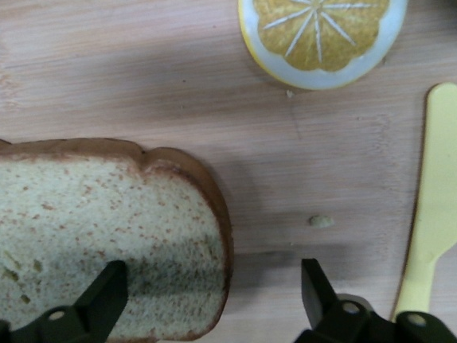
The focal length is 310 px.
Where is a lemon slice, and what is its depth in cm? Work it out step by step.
Pixel: (319, 21)
Edges: (240, 25), (401, 25)
Size in pixels = 401 − 240 = 161 px
Physical size ≈ 5.7 cm
Distance from the camera = focal length × physical size / size in pixels = 310 × 5.7 / 161 = 11.0 cm
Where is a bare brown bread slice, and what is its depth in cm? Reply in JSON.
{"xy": [68, 207], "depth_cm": 13.5}
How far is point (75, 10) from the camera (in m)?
0.121
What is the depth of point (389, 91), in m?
0.120
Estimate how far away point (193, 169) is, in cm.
13.2
